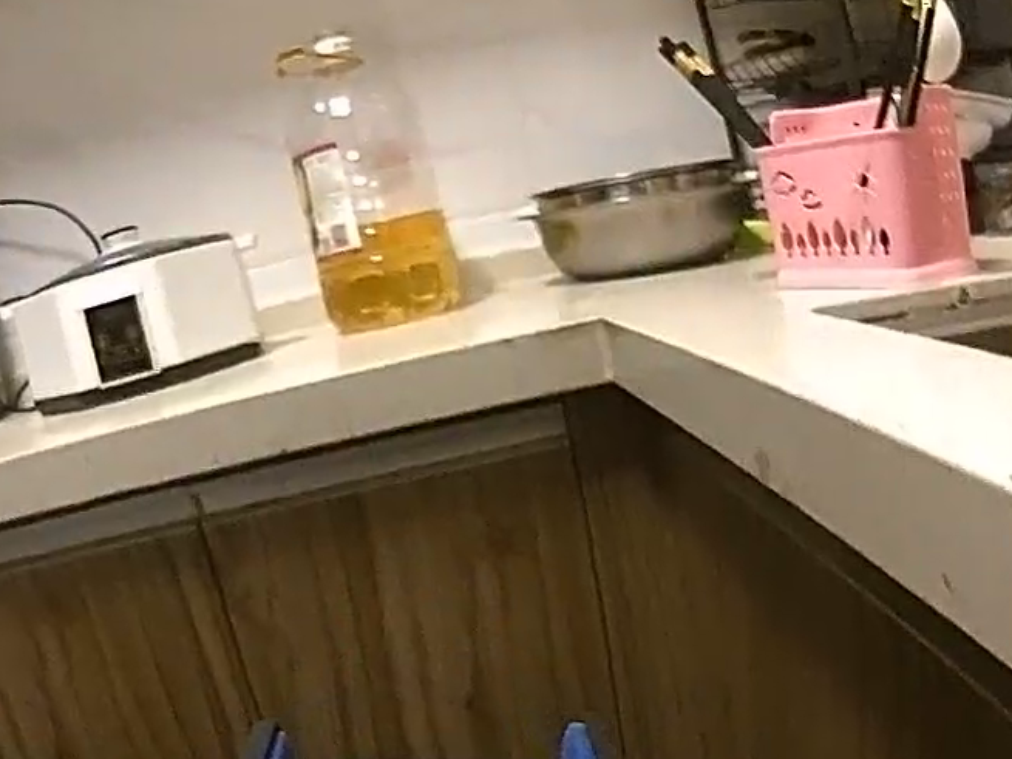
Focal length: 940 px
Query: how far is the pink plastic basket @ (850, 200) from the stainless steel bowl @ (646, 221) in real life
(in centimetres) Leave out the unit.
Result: 40.8
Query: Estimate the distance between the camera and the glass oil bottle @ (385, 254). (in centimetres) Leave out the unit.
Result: 98.4
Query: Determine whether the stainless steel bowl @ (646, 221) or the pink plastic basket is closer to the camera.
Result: pink plastic basket
